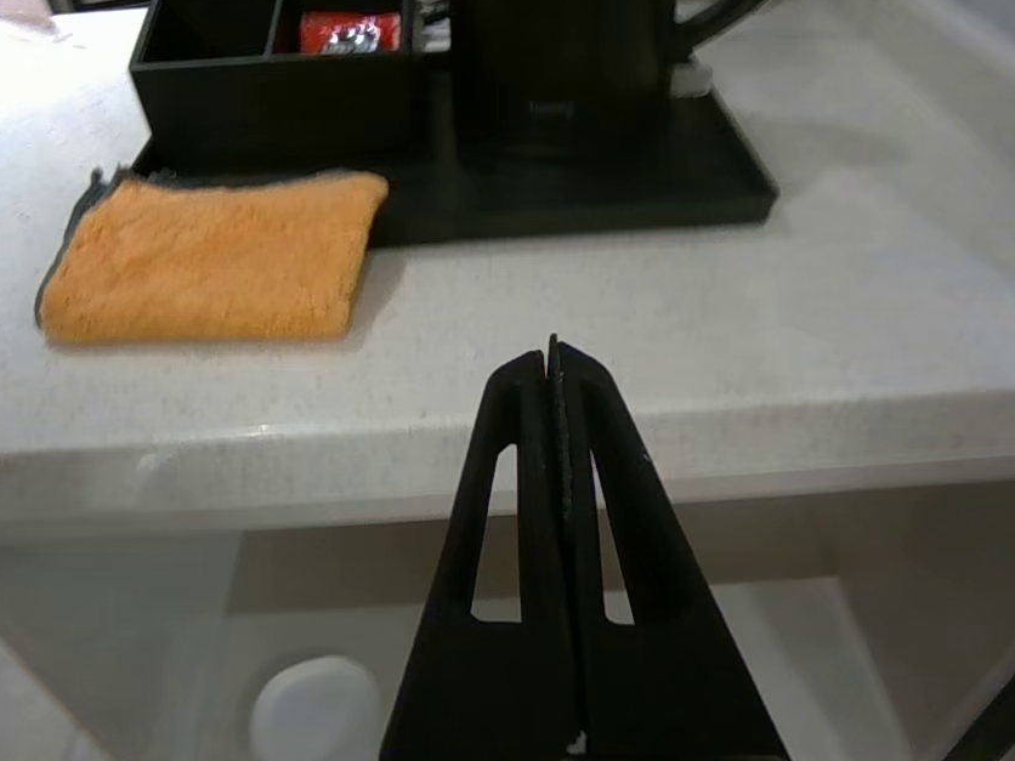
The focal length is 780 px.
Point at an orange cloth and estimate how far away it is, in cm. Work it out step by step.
Location: (215, 256)
Opposite edges: (56, 257), (365, 260)
Size in pixels = √((365 − 56)² + (260 − 257)²) = 309 px
Actual size ≈ 14.9 cm
Depth = focal length × actual size ÷ size in pixels = 780 × 14.9 ÷ 309 = 37.6 cm
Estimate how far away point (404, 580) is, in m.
0.691
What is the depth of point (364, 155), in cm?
47.7
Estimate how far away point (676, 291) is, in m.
0.372
